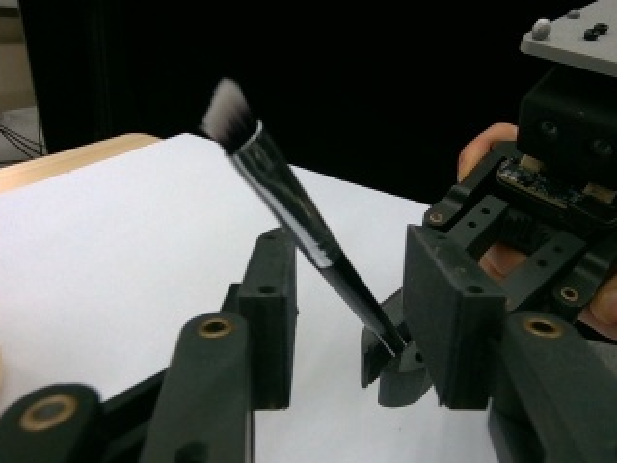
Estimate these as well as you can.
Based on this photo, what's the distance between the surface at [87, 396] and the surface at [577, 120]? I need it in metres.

Measured in 3D, the distance from the surface at [87, 396] to the surface at [577, 120] is 0.163 m.

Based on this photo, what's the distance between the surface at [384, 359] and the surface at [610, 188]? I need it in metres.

Measured in 3D, the distance from the surface at [384, 359] to the surface at [610, 188] is 0.107 m.

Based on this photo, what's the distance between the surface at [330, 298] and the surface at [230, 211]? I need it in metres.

Measured in 3D, the distance from the surface at [330, 298] to the surface at [230, 211] is 0.158 m.

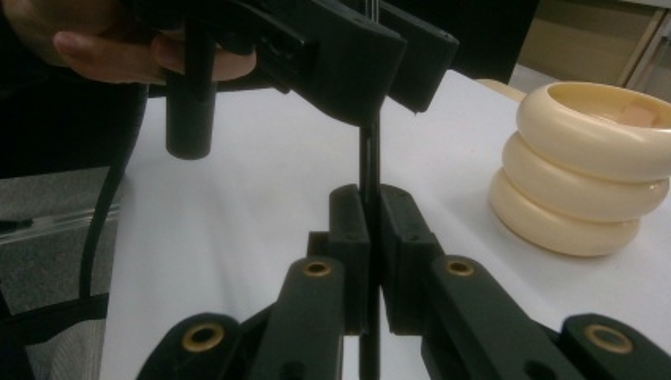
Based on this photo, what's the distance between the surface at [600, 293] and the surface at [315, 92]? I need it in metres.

Measured in 3D, the distance from the surface at [600, 293] to the surface at [315, 92] is 0.241 m.

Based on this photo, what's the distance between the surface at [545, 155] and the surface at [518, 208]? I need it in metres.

Measured in 3D, the distance from the surface at [545, 155] to the surface at [518, 208] is 0.044 m.

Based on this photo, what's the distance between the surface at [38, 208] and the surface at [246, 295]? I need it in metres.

Measured in 3D, the distance from the surface at [38, 208] to the surface at [246, 295] is 1.306 m.

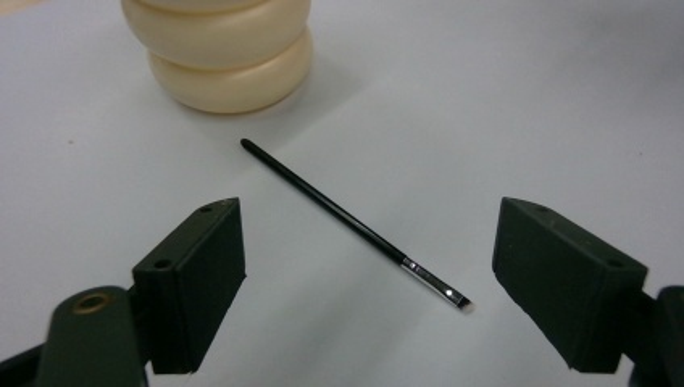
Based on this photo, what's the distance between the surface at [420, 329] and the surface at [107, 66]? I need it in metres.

Measured in 3D, the distance from the surface at [420, 329] to the surface at [107, 66] is 0.259 m.

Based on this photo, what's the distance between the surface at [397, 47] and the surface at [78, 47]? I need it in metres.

Measured in 3D, the distance from the surface at [397, 47] to the surface at [78, 47] is 0.231 m.

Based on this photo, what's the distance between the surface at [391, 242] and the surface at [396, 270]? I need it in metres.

Measured in 3D, the distance from the surface at [391, 242] to the surface at [396, 270] is 0.014 m.

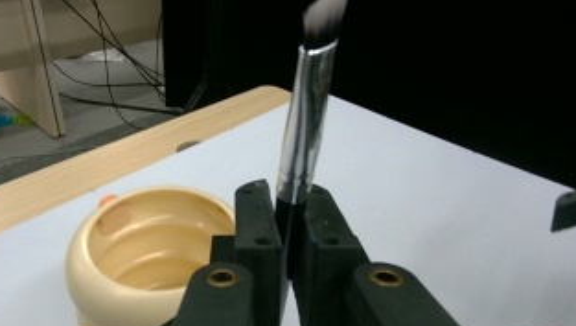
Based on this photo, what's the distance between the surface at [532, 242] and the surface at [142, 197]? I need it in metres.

Measured in 3D, the distance from the surface at [532, 242] to the surface at [142, 197] is 0.372 m.

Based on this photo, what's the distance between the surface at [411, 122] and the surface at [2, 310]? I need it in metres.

Measured in 3D, the distance from the surface at [411, 122] to the surface at [2, 310] is 0.992 m.

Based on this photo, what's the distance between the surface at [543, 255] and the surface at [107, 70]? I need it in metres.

Measured in 3D, the distance from the surface at [543, 255] to the surface at [107, 70] is 2.335 m.

